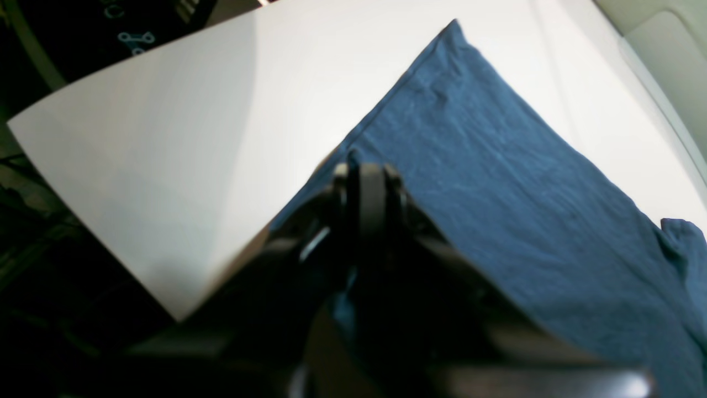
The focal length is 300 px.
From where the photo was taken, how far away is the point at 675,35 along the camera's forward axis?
0.537 metres

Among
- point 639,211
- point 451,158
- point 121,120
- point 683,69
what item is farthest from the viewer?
point 683,69

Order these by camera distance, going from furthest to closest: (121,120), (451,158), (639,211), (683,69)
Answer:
(683,69) > (639,211) > (451,158) > (121,120)

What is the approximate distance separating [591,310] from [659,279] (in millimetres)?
154

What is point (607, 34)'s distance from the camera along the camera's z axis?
0.571 metres

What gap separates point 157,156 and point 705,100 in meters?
0.878

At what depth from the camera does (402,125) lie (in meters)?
0.298

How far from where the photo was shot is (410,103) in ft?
1.020

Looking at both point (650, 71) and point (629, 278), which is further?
point (650, 71)

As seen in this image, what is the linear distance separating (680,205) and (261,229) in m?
0.631

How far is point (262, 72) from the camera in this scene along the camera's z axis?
0.260 m

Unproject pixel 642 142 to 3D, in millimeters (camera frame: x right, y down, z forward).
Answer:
(462, -97, 483)

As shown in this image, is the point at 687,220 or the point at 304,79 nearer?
the point at 304,79

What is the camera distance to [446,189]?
0.293 meters

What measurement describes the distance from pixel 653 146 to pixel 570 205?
292 millimetres

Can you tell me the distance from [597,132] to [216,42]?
509 millimetres

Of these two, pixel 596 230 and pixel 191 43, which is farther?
pixel 596 230

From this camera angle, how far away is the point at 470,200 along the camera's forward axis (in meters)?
0.300

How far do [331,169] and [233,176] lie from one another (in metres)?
0.077

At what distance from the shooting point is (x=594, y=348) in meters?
0.302

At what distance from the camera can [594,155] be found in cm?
41.4

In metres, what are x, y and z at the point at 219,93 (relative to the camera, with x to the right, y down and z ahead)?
(-0.113, -0.087, 0.240)

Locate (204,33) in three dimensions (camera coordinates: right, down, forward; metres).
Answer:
(-0.131, -0.142, 0.252)
